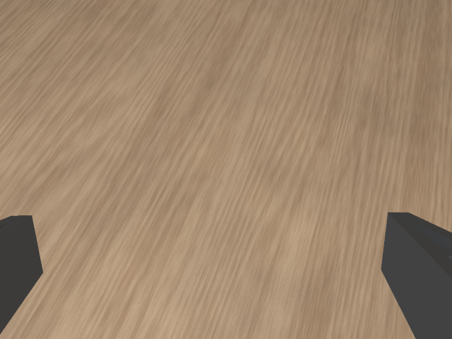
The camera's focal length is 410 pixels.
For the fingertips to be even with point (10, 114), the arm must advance 13cm.
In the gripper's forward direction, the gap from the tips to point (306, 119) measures 15cm.
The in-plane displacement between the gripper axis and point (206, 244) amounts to 1cm left and 5cm down.
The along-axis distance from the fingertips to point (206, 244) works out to 9cm.
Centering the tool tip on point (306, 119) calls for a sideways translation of 5cm right.
